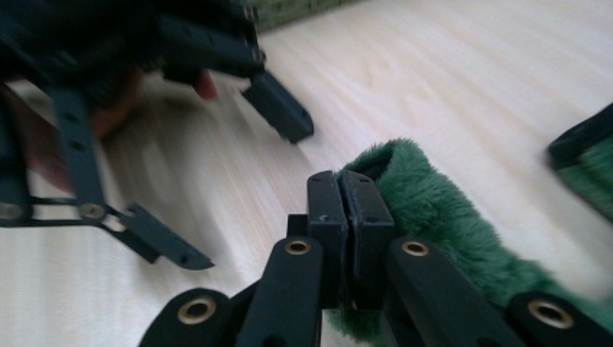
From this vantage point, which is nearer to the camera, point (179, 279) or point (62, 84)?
point (62, 84)

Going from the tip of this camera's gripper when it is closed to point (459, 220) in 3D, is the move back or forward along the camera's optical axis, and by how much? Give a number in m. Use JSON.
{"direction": "back", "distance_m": 0.019}

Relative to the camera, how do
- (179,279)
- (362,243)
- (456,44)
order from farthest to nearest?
(456,44)
(179,279)
(362,243)

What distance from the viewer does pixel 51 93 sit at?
0.11m

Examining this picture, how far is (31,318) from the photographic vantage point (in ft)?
0.45

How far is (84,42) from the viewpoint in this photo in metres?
0.12

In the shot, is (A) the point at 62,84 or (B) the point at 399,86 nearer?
(A) the point at 62,84

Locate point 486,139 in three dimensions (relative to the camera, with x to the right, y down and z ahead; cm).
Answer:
(9.9, -1.9, 17.2)

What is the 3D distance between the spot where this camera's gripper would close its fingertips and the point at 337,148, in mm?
69

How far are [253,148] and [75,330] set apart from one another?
117 mm

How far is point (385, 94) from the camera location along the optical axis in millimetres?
198

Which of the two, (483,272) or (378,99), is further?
(378,99)

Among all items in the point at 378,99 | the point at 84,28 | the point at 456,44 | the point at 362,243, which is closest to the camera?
the point at 362,243

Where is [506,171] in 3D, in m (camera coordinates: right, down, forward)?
(0.102, -0.001, 0.159)

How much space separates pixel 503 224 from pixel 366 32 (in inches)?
6.59

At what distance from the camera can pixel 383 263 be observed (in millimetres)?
75

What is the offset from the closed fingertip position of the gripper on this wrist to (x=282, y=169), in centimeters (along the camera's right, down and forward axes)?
(-2.2, -0.8, 6.0)

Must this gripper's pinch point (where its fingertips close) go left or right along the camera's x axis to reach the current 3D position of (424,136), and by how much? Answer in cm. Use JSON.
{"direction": "right", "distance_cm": 5.8}

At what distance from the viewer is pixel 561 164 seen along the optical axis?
0.15m

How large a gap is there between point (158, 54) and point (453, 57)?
0.18m

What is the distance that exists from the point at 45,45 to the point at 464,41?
239 mm

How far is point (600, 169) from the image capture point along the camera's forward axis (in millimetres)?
127

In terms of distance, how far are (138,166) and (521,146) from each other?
213mm

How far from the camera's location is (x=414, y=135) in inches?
6.99

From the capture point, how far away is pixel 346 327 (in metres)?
0.09

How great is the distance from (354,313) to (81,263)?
13.7 cm

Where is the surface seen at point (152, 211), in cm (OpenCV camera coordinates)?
(-8.0, 2.0, 16.3)
